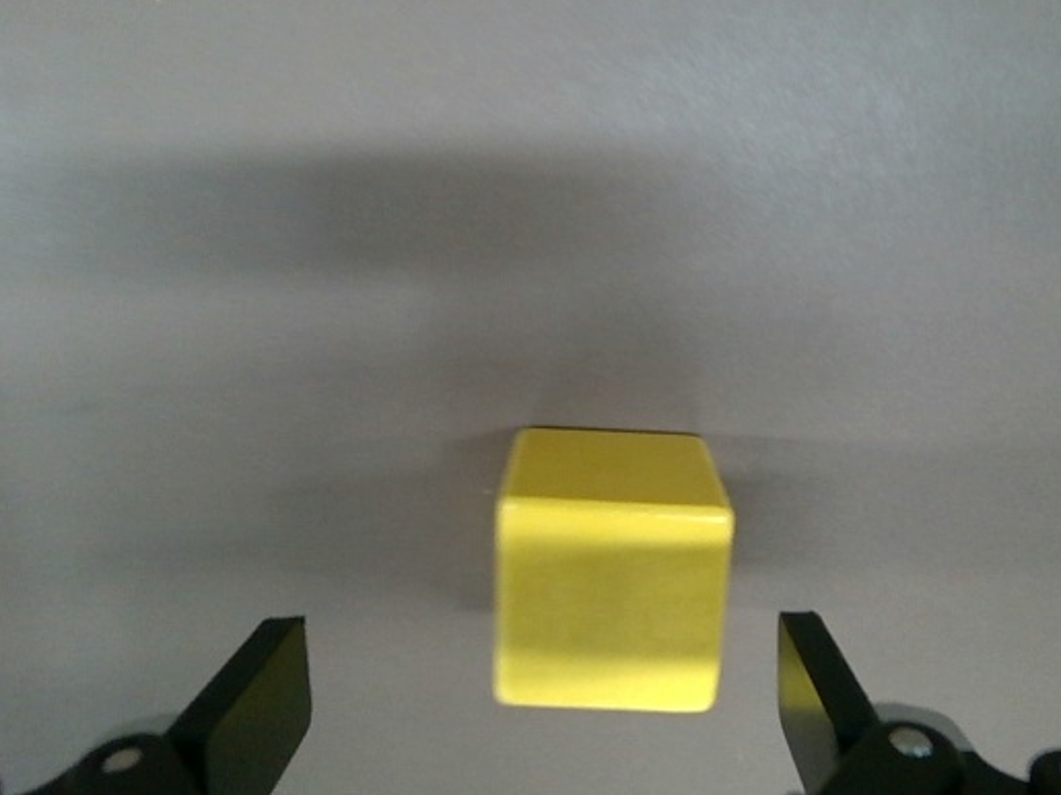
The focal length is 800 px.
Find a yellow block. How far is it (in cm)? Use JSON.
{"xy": [614, 569], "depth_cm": 16.9}
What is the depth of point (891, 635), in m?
0.224
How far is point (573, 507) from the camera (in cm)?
16.9
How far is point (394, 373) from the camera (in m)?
0.209
